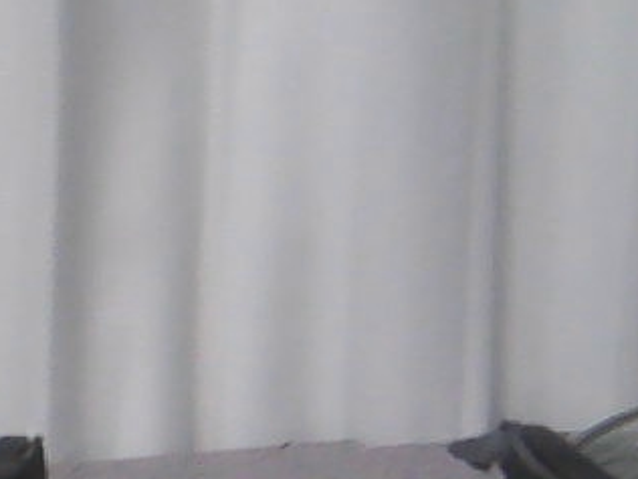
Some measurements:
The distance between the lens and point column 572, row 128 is 64.2 cm.
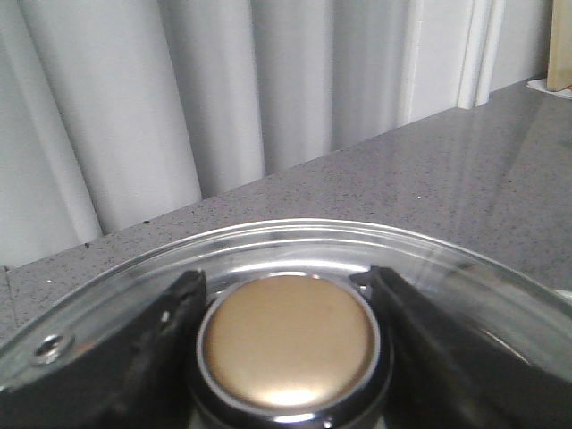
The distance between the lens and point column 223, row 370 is 8.4 cm.
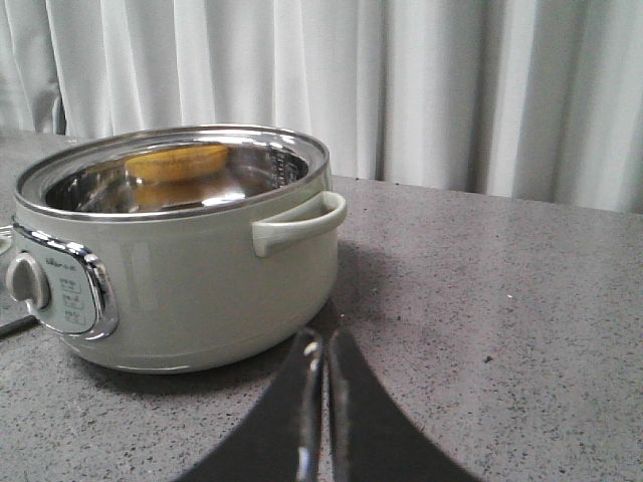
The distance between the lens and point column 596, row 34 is 57.0 cm.
